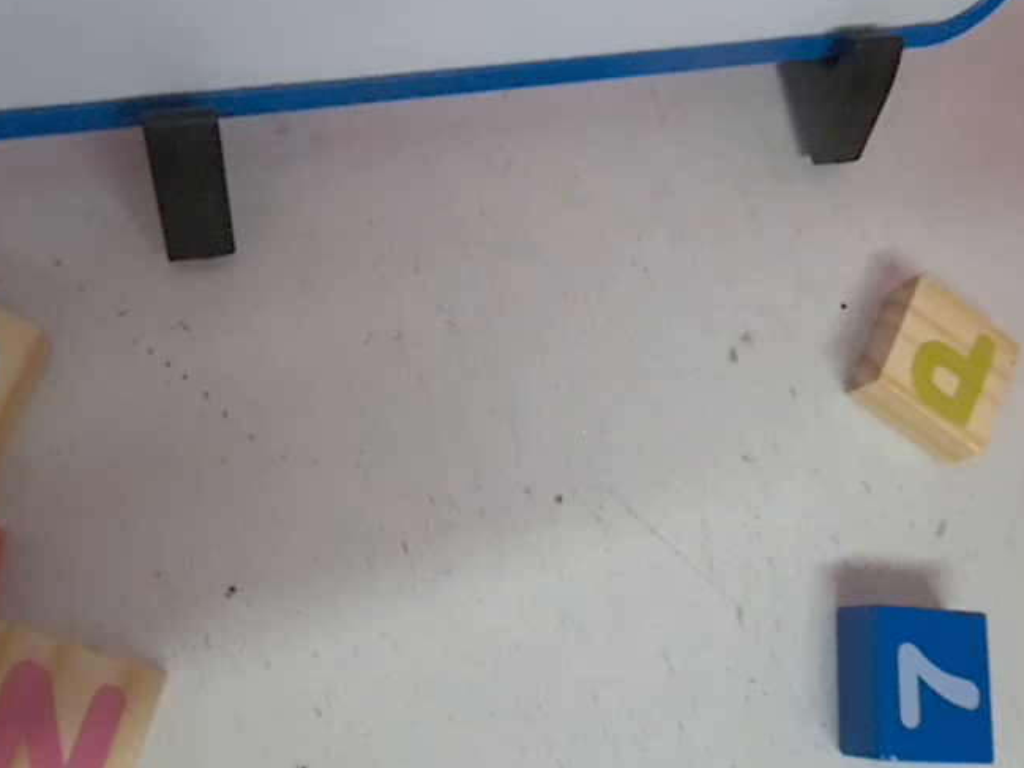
For the plain blue cube, the width is 0.032 metres.
